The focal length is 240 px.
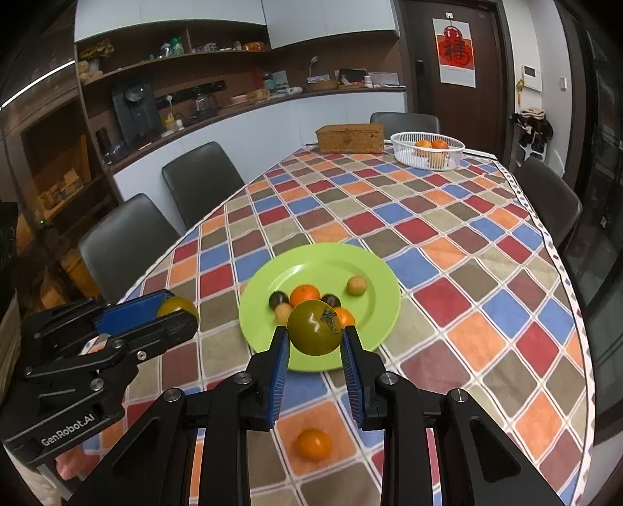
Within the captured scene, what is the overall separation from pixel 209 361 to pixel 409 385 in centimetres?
28.9

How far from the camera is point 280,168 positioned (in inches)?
32.17

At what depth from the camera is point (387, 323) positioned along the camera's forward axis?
0.886 feet

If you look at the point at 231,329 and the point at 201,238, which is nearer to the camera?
the point at 231,329

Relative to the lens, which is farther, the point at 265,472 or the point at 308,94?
the point at 308,94

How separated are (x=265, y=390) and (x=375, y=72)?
2.213m

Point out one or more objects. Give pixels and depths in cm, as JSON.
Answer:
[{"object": "plate", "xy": [322, 261], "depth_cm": 38.2}]

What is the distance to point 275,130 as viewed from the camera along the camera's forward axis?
153.4 centimetres

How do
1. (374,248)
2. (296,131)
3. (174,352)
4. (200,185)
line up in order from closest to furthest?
1. (174,352)
2. (374,248)
3. (200,185)
4. (296,131)

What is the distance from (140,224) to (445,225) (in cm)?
96.6

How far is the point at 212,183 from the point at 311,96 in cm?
121.8

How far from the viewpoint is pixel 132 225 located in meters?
0.695

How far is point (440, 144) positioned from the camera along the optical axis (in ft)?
2.247

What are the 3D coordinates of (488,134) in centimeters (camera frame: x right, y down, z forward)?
(159.0, -122.9, 150.7)

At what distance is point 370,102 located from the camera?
1.466 meters

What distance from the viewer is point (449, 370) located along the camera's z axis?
22.6 centimetres

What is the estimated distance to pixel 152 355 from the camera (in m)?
0.096

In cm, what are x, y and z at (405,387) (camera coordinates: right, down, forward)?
(3.1, 4.1, 7.1)
